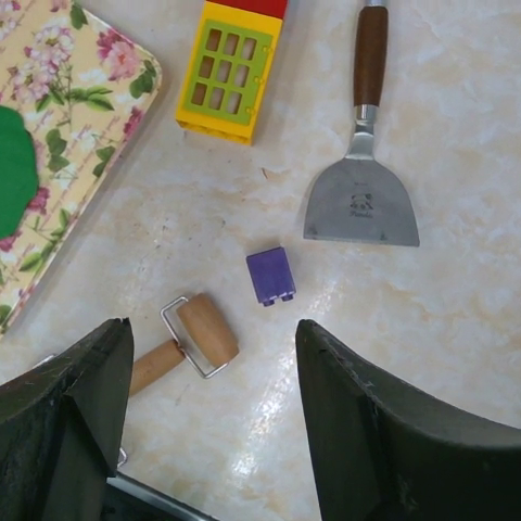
Q1. Given the gripper's current pointing direction, how far ahead of the fingertips is the small wooden roller near column 208, row 331? (in centimeters) A rough figure will do.
A1. About 13cm

